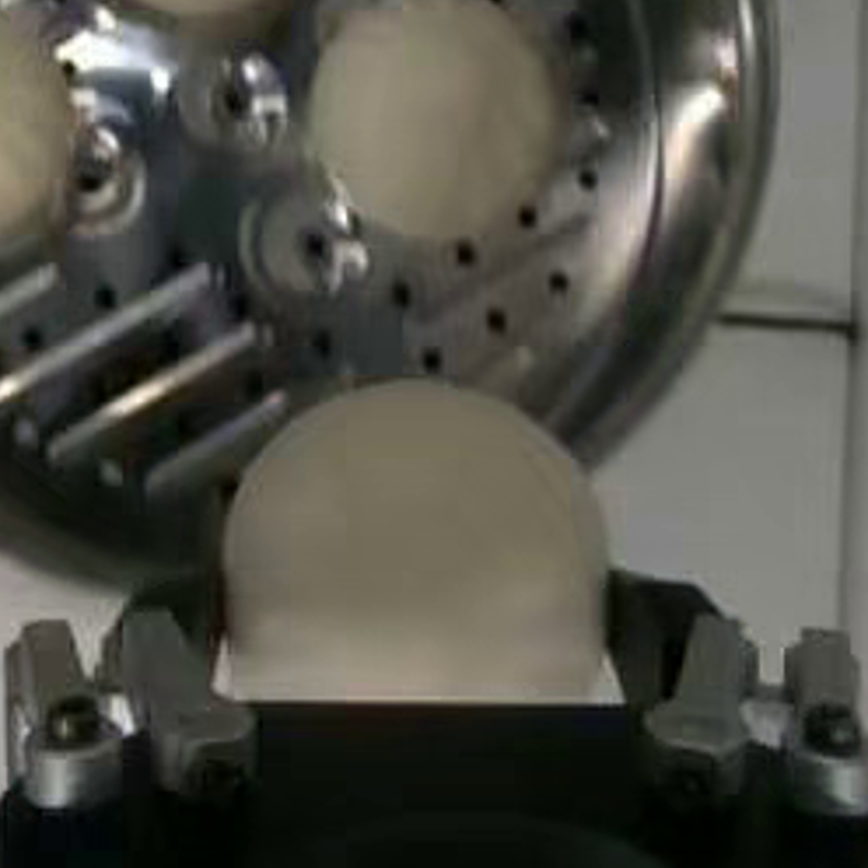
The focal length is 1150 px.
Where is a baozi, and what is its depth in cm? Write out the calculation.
Position in the image: (411, 544)
Edge pixels: (222, 542), (607, 542)
Size in pixels = 607 - 222 = 385 px
Physical size: about 7.6 cm
Distance = focal length * physical size / size in pixels = 1150 * 7.6 / 385 = 22.7 cm
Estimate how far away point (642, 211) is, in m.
0.358
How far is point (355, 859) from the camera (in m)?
0.131
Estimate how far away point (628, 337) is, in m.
0.322
